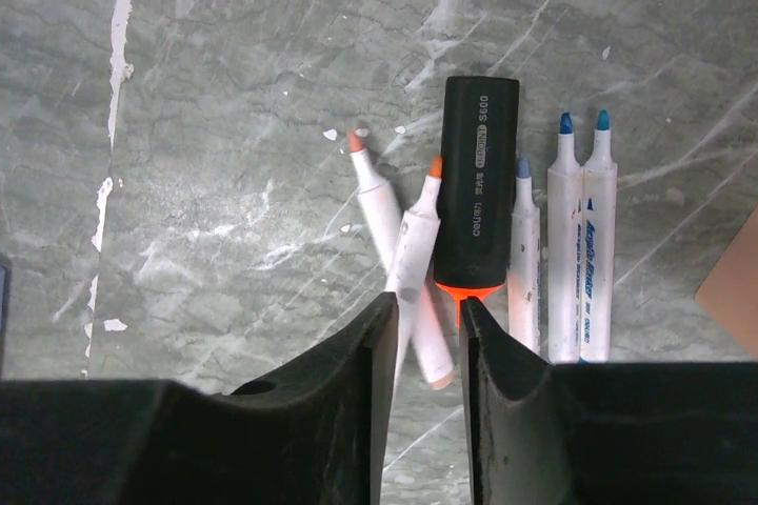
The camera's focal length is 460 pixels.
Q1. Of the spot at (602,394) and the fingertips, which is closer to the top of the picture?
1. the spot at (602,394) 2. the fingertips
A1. 2

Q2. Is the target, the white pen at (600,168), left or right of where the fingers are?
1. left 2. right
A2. 2

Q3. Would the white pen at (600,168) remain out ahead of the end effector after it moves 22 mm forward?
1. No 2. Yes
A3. 2

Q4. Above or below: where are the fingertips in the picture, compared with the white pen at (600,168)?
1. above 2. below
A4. 2

